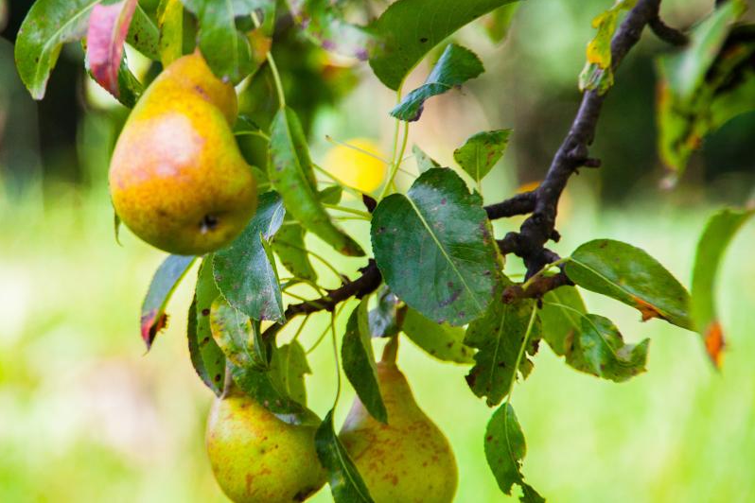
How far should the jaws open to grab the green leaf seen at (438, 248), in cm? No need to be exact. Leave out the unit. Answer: 5
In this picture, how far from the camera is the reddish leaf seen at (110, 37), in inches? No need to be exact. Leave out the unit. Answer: 25
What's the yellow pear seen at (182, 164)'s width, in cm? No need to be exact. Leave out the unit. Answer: 6
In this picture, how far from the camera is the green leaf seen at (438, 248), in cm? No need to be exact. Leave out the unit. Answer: 70
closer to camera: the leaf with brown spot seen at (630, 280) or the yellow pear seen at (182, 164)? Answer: yellow pear
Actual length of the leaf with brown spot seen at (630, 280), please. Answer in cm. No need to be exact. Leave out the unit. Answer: 6
